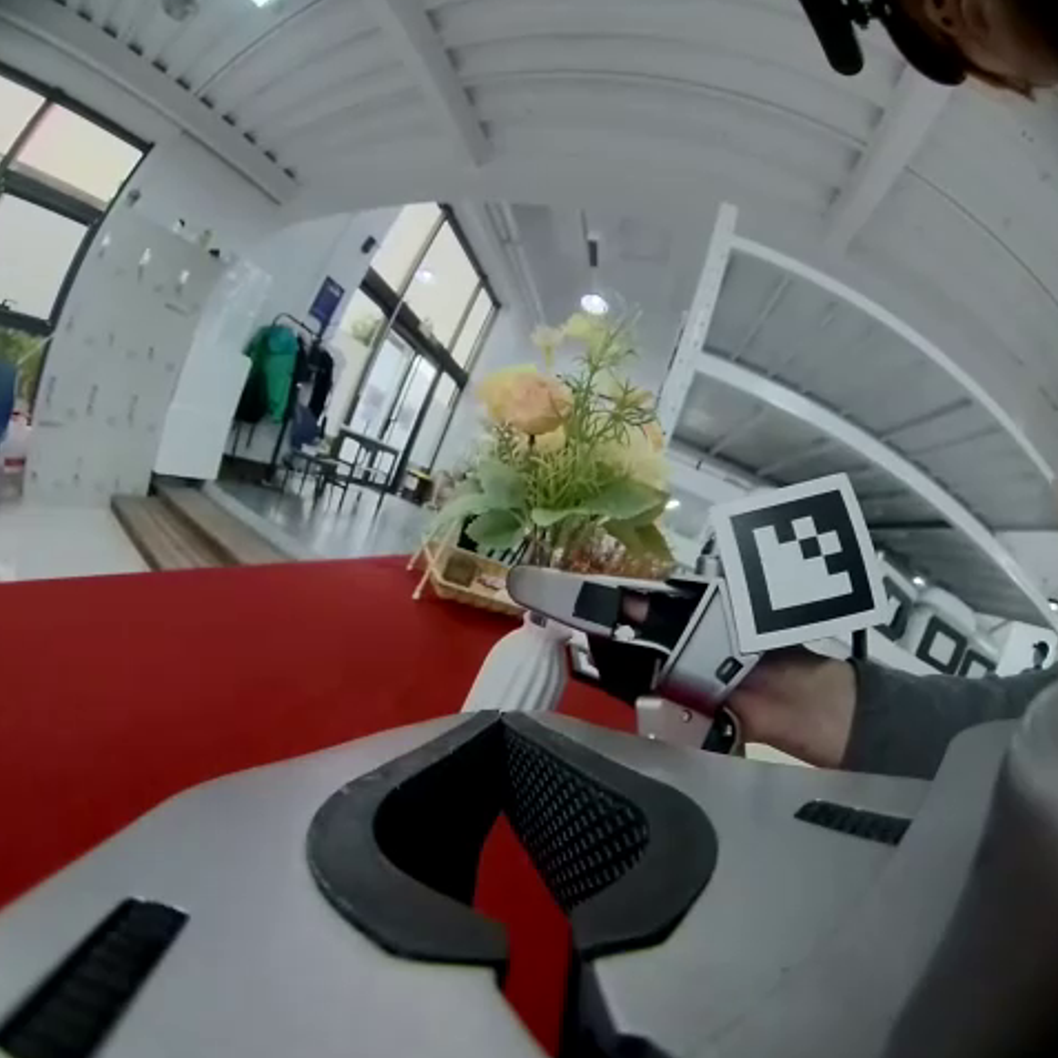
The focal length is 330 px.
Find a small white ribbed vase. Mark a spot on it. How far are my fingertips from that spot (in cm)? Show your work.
Where the fingertips would meet: pixel (513, 701), depth ≈ 11.0 cm
Small white ribbed vase: pixel (524, 670), depth ≈ 20.8 cm
Forward = object depth - fingertip depth = 20.8 - 11.0 = 9.8 cm
Right of the fingertips ≈ 1.4 cm
Down from the fingertips ≈ 2.7 cm
Straight-line distance = √(forward² + right² + down²) = √(9.8² + 1.4² + 2.7²) = 10.3 cm
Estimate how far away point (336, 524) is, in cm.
271.1
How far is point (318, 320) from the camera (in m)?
2.651
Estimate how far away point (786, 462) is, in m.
0.853
